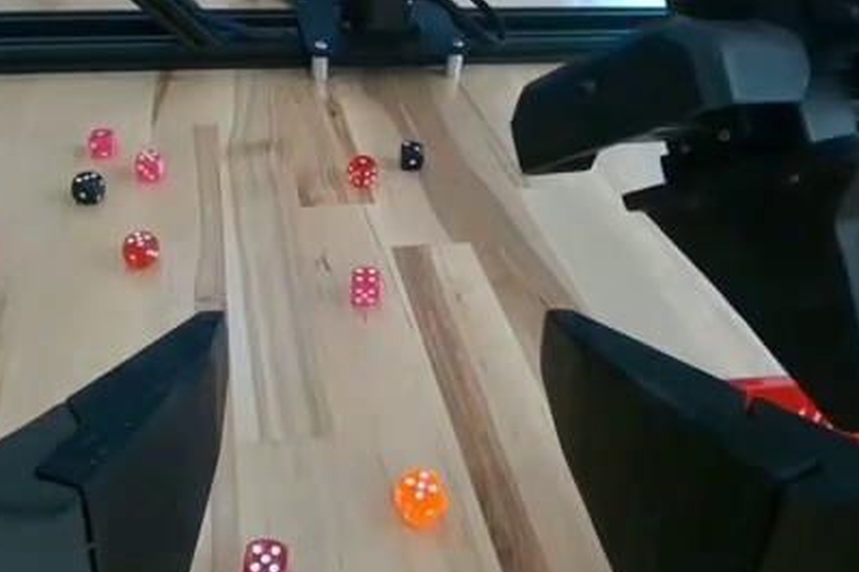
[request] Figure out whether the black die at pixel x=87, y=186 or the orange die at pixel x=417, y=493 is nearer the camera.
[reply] The orange die.
